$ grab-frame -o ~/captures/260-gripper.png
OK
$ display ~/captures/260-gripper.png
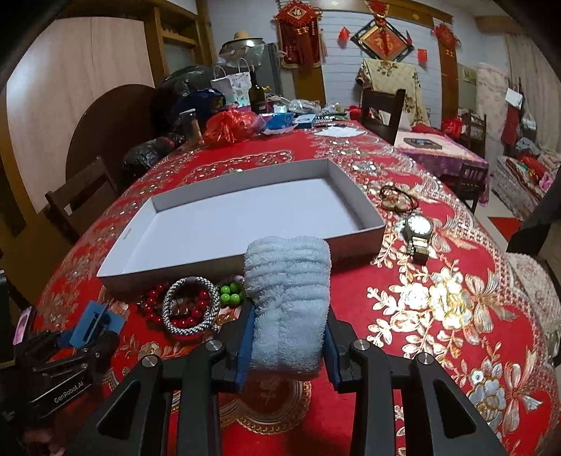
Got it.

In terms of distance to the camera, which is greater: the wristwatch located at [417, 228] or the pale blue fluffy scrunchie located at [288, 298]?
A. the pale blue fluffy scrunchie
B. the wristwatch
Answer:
B. the wristwatch
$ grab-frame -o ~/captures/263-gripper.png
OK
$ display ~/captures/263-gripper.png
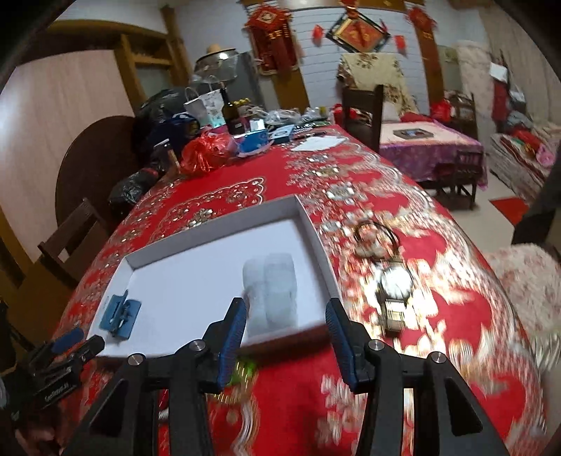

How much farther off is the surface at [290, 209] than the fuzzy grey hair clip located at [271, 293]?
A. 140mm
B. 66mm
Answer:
A. 140mm
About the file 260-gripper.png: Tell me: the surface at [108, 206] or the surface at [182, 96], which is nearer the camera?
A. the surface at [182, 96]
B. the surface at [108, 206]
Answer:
B. the surface at [108, 206]
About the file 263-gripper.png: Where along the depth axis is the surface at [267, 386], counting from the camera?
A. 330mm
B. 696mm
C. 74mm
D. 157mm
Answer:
D. 157mm
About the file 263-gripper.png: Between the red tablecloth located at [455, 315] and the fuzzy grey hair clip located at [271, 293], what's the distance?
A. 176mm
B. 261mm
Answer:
A. 176mm
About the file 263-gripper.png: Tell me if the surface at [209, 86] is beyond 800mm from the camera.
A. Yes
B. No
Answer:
A. Yes
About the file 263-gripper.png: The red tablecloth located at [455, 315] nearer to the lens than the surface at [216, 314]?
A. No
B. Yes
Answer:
B. Yes
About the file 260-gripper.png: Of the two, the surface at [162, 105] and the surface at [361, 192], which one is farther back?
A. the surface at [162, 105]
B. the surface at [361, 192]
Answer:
A. the surface at [162, 105]
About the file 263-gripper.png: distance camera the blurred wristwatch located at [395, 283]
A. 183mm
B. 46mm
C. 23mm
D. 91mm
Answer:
A. 183mm
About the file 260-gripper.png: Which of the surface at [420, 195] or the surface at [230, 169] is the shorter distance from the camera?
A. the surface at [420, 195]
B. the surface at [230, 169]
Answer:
A. the surface at [420, 195]
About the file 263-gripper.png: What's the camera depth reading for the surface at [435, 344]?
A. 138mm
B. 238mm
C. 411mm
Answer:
A. 138mm
